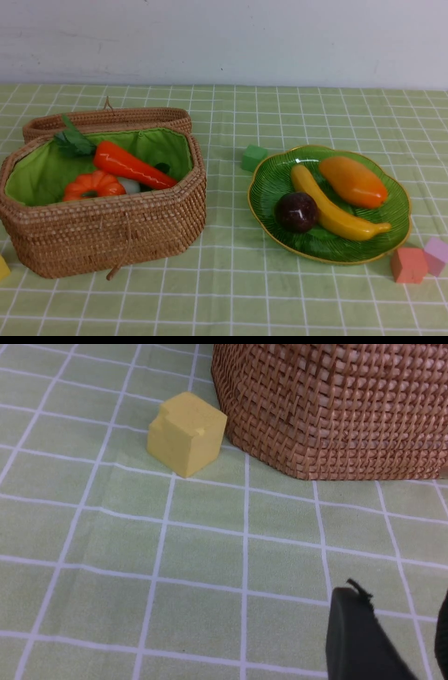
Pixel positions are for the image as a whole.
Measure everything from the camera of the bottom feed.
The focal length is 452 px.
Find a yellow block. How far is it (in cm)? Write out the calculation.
Position in the image: (186, 433)
Opposite edges: (166, 466), (207, 403)
Apparent size = √((207 − 166)² + (466 − 403)²) = 75 px
Real size ≈ 4.8 cm
Depth = focal length × real size / apparent size = 452 × 4.8 / 75 = 28.9 cm
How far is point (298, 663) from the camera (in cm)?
22.3
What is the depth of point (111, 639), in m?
0.210
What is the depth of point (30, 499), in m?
0.256
